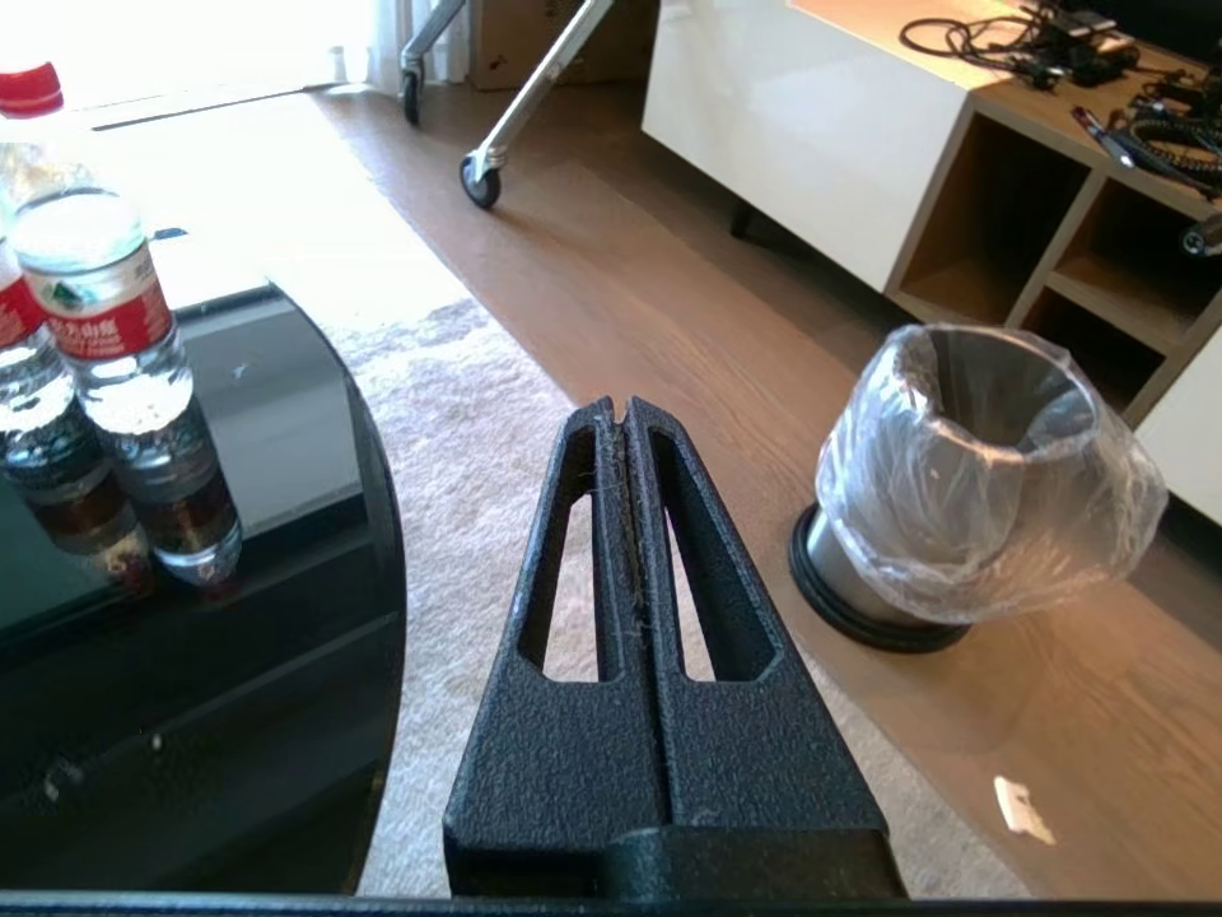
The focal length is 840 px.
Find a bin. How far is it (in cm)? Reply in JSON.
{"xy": [974, 490], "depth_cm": 74.7}
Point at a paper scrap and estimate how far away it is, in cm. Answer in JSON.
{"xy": [1021, 809], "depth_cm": 83.4}
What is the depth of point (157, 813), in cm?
36.3
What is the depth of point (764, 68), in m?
1.28
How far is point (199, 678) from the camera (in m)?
0.41
